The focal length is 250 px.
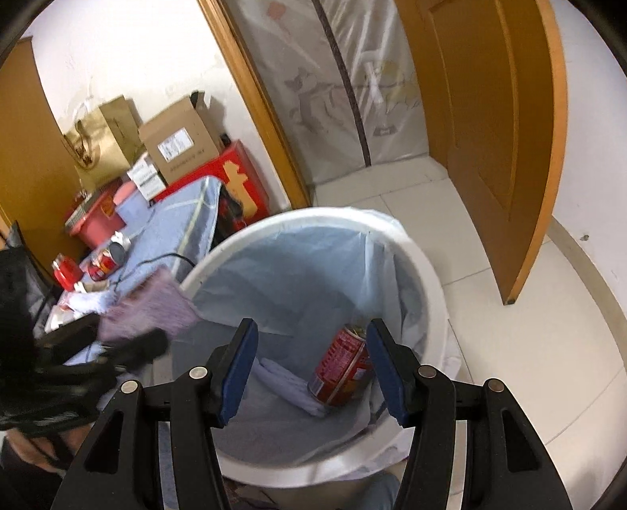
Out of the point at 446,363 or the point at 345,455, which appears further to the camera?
the point at 446,363

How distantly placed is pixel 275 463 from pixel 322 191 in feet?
4.36

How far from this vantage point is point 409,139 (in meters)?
1.24

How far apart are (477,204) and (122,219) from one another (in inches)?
57.88

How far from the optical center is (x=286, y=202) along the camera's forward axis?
3.761ft

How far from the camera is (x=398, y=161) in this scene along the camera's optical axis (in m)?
1.34

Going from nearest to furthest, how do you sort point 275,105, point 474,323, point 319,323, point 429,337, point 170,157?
point 429,337 → point 319,323 → point 474,323 → point 170,157 → point 275,105

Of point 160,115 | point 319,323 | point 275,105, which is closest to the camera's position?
point 319,323

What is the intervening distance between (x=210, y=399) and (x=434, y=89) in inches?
50.39

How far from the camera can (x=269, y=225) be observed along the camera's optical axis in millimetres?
262

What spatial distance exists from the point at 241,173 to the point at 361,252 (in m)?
0.76

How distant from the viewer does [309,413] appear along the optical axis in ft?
0.77

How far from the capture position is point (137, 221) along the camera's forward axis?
51.8cm

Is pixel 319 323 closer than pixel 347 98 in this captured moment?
Yes

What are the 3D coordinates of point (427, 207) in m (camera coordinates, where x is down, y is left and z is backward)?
(-0.211, -0.502, -0.991)

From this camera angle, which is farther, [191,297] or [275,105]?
[275,105]

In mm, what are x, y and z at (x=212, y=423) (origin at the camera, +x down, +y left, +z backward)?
(53, 32, -60)

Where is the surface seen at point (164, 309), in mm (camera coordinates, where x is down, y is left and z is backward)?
(33, 93, -131)

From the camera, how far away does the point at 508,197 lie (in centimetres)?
48.9

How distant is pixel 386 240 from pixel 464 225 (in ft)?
2.79

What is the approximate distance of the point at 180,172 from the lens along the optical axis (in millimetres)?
798

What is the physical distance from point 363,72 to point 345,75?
0.310 feet

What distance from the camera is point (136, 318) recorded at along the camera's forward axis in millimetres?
120
